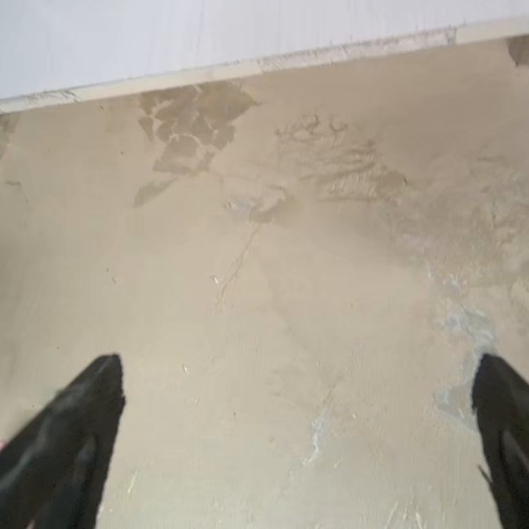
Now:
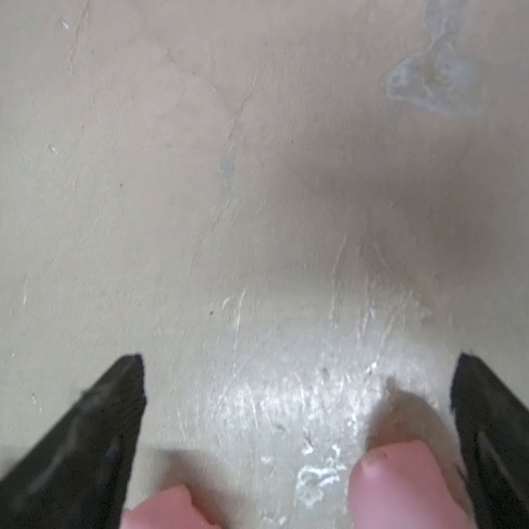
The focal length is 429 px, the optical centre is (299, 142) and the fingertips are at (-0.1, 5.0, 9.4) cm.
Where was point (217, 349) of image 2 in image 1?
out of view
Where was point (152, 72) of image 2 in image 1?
[274, 336]
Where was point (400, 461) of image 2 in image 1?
out of view
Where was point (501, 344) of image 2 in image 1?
out of view
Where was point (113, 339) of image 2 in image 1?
out of view
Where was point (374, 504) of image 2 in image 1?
out of view
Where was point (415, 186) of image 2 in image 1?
[447, 479]
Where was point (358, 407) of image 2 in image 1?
out of view
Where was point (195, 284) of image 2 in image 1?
[279, 512]
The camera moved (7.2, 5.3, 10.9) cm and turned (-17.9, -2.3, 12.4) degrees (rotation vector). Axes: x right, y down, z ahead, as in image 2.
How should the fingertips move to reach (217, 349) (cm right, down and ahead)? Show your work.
In image 1: out of view, so can't triangulate
Depth ≈ 16.5 cm
Right of the camera ≈ -3.1 cm
Down from the camera ≈ 7.4 cm
From the fingertips = (right, down, depth) - fingertips = (-3.1, 7.4, 16.5) - (-0.1, 5.0, 9.4) = (-3.0, 2.4, 7.1) cm
If I closed now, would that point be between the fingertips? no
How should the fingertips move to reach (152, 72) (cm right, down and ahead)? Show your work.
In image 1: (274, 336)
Lens distortion: small
Without the rotation = (274, 336) rotated by (17.9, 2.3, -12.4) degrees = (318, 190)
Shift in x = 318 - 152 = 166 px
Pixels from centre = 318 - 299 = 19 px
Depth = (focal length × move right - pixels from centre × move ahead) / shift = (429 × 7.2 - 19 × 10.9) / 166 = (3088.8 - 207.1) / 166 = 2881.7 / 166 = 17.4 cm
Right of the camera = (x - centre x) × depth / focal length = (152 - 299) × 17.4 / 429 = -6.0 cm
Down from the camera = (y - centre y) × depth / focal length = (72 - 142) × 17.4 / 429 = -2.8 cm
From the fingertips = (right, down, depth) - fingertips = (-6.0, -2.8, 17.4) - (-0.1, 5.0, 9.4) = (-5.9, -7.8, 8.0) cm
If I closed now, would that point be between the fingertips? no
